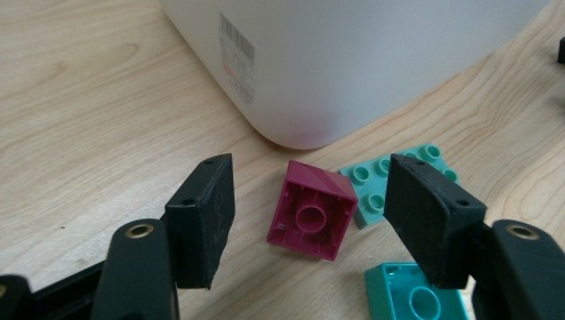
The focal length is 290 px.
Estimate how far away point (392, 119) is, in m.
0.188
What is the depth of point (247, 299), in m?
0.123
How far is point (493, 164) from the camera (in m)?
0.183
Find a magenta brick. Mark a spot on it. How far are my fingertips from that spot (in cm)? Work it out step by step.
Where the fingertips would meet: at (307, 179), depth ≈ 11.4 cm
Magenta brick: at (316, 206), depth ≈ 12.2 cm
Forward = object depth − fingertip depth = 12.2 − 11.4 = 0.8 cm
Right of the fingertips ≈ 0.5 cm
Down from the fingertips ≈ 1.2 cm
Distance = √(forward² + right² + down²) = √(0.8² + 0.5² + 1.2²) = 1.5 cm
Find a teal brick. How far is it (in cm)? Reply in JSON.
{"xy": [368, 174], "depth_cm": 14.9}
